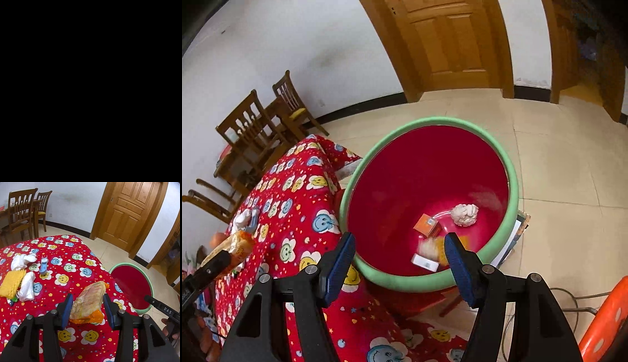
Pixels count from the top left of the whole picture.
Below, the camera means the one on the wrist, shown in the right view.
[request] How wide does the hand have to open to take the orange box at [427, 224], in cm? Roughly is fine. Just the number.
[reply] 6
